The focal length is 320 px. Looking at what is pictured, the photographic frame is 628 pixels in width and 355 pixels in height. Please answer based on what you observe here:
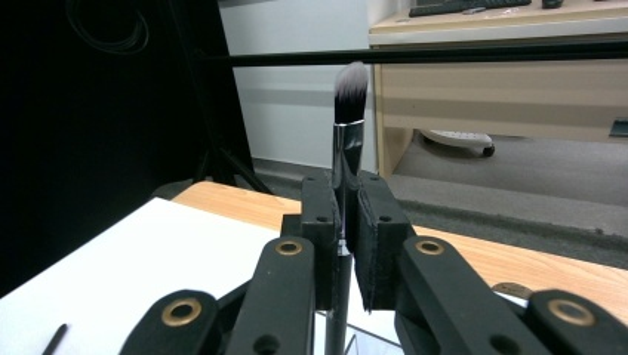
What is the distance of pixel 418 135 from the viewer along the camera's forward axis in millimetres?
2006

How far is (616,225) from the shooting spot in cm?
116.3

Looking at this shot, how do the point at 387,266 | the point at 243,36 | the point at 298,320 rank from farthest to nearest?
1. the point at 243,36
2. the point at 387,266
3. the point at 298,320

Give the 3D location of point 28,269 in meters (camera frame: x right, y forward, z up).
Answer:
(-0.947, 1.066, -0.307)

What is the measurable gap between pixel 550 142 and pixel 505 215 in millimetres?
756

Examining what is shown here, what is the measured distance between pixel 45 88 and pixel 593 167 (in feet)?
7.318

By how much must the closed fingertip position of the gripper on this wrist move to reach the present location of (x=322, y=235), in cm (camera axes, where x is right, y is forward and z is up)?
(-0.7, -3.3, -0.6)

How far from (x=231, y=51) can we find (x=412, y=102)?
886mm

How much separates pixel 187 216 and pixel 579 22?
115.3cm

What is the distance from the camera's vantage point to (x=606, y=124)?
1.054 metres

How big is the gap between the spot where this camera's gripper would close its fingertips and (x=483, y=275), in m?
0.319

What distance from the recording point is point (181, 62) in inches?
51.72

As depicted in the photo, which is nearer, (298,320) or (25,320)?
(298,320)

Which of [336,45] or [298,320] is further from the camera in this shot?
[336,45]

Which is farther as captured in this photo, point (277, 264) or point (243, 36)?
point (243, 36)

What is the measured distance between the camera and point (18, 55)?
3.174 feet

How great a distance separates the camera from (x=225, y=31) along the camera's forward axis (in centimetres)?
150.5

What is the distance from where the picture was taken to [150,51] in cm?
131.6

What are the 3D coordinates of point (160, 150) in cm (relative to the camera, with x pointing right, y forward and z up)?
(-67.2, 142.0, 12.4)

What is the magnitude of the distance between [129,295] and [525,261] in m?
0.461

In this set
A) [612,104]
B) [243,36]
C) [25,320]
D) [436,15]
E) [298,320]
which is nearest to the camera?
[298,320]

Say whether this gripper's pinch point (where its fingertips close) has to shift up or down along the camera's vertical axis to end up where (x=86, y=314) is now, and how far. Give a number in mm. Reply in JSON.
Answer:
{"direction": "down", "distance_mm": 146}

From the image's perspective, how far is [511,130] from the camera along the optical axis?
3.962 feet

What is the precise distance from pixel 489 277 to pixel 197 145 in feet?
4.838

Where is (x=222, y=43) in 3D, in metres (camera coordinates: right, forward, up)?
(-0.360, 1.288, 0.541)

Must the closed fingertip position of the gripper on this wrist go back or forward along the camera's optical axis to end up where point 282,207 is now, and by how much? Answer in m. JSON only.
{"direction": "forward", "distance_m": 0.408}

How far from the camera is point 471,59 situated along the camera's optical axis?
84.3 cm
